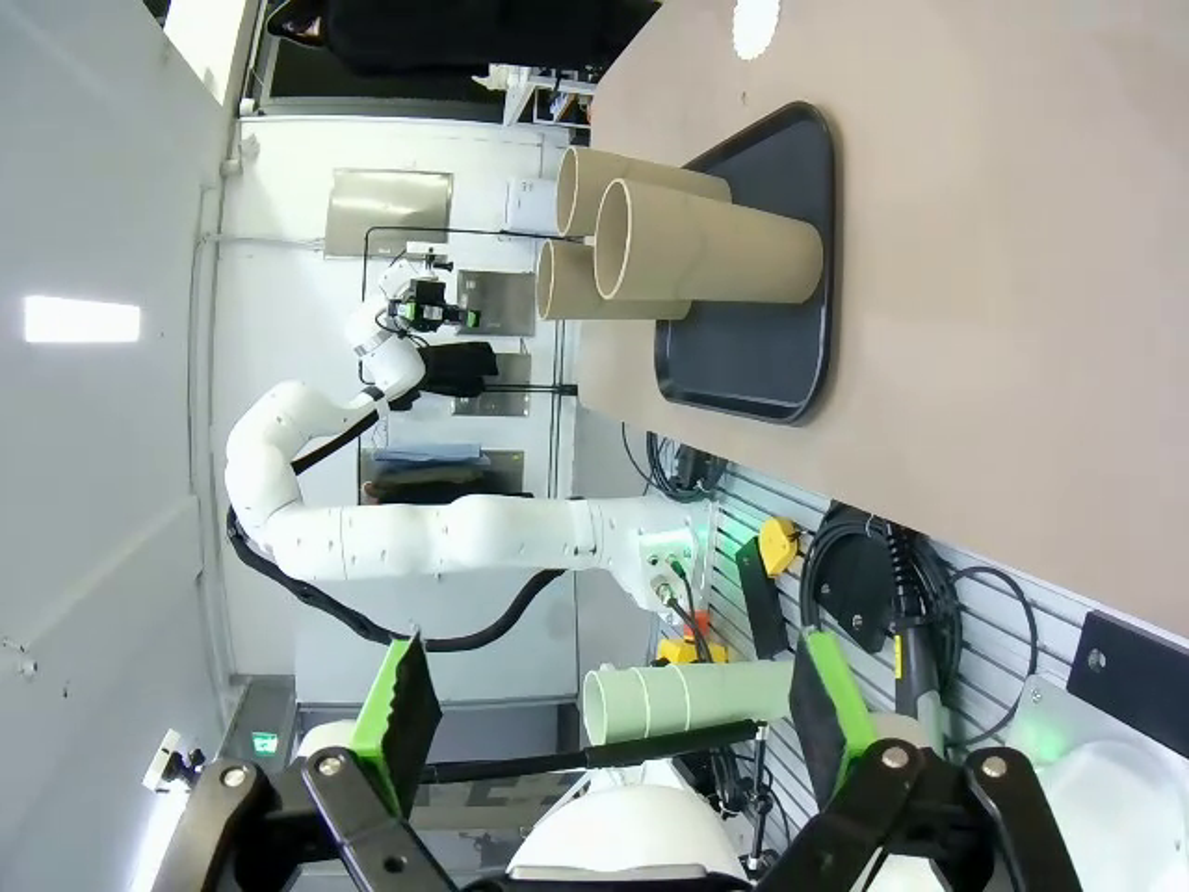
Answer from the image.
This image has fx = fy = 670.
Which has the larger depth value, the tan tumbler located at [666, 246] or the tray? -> The tray.
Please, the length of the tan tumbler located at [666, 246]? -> 170 mm.
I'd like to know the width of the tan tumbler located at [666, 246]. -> 73 mm.
